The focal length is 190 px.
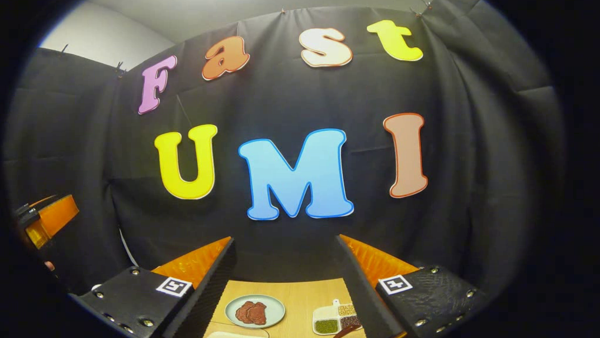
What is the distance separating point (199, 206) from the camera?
618 millimetres

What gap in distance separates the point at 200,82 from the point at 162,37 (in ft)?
6.091

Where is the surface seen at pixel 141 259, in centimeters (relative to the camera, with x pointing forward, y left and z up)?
(55.2, 72.9, -50.7)

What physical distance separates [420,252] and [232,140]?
2.840 feet

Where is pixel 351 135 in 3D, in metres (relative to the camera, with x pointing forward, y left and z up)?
(0.558, -0.159, 0.115)

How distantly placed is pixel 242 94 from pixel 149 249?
0.889 metres

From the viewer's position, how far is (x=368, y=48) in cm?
54.3

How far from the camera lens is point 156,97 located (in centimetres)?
61.5

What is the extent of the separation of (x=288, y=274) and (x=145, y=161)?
78.4 centimetres

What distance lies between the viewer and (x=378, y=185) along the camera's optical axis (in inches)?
21.88

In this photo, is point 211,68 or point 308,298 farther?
point 211,68

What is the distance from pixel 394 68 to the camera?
20.92 inches

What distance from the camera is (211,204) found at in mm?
616

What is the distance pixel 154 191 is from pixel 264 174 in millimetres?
500

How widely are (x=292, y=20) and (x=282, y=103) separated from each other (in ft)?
1.610

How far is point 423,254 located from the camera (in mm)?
568

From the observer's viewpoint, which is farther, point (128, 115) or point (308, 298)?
point (128, 115)

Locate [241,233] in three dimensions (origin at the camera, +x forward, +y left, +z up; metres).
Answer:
(0.611, 0.201, -0.263)

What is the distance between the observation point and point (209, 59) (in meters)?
0.614

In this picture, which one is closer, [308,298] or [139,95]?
[308,298]

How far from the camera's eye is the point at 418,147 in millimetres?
529
